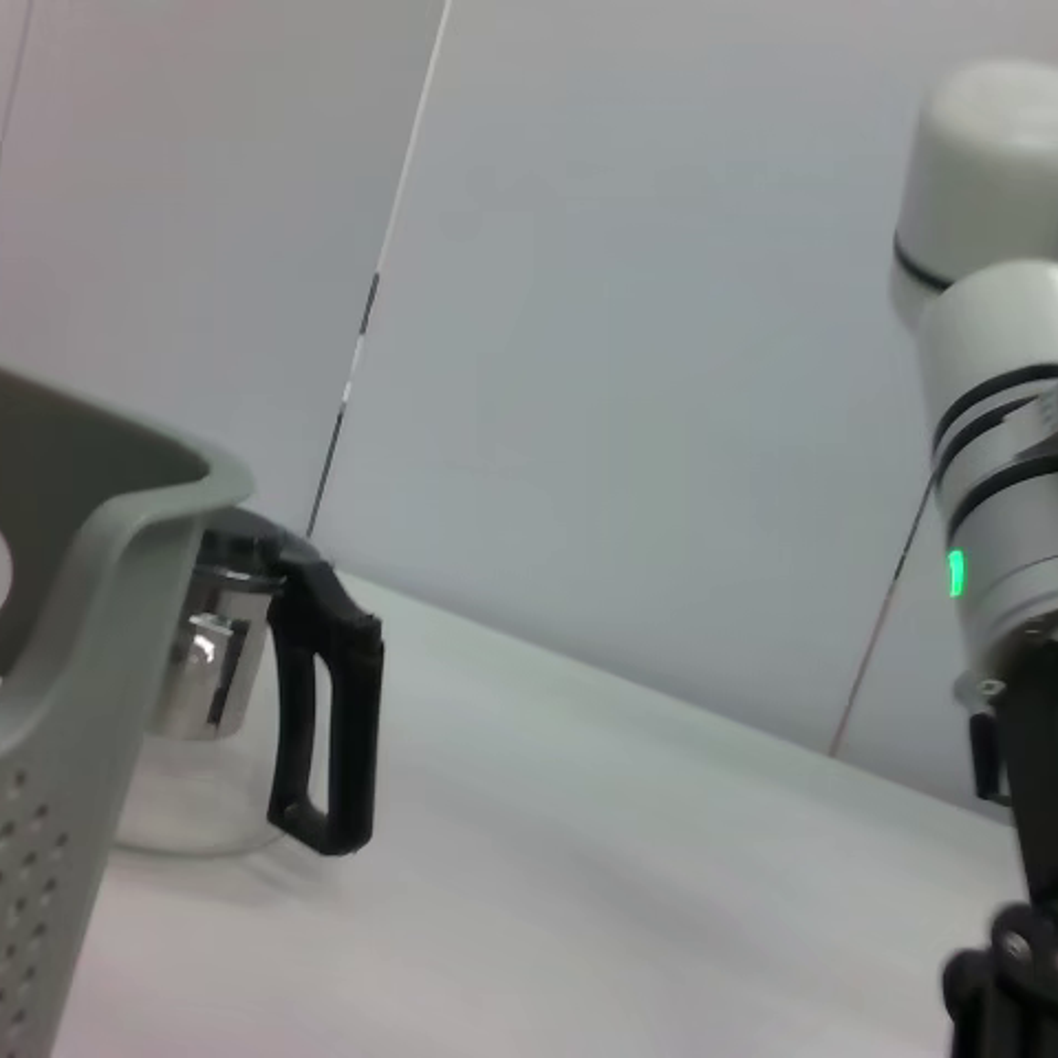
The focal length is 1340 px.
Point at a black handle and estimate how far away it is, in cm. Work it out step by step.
Position in the image: (314, 618)
Edge pixels: (326, 563), (326, 854)
Apparent span = 854 - 563 = 291 px
Physical span: about 10.9 cm
Depth = focal length * physical span / apparent span = 1340 * 10.9 / 291 = 50.2 cm
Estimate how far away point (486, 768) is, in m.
0.682
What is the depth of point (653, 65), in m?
0.830
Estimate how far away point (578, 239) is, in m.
0.859
